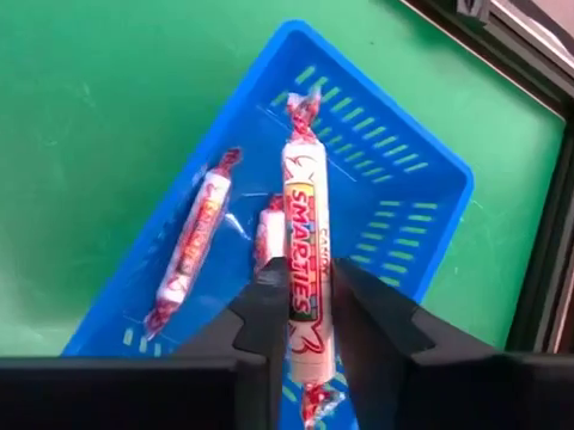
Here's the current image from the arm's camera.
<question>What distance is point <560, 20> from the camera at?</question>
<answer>roughly 29.9cm</answer>
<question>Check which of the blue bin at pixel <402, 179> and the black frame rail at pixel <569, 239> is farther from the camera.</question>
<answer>the black frame rail</answer>
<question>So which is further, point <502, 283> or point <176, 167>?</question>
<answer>point <502, 283></answer>
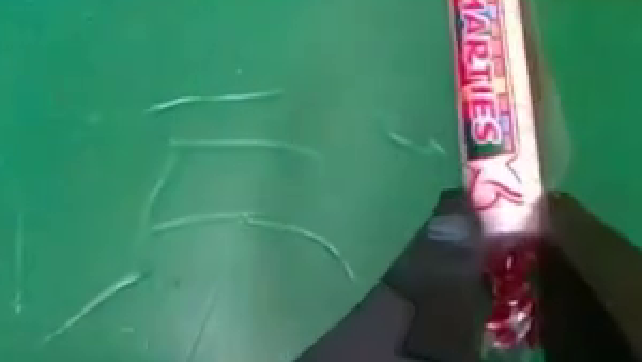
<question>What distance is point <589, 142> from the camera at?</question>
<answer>roughly 10.8cm</answer>
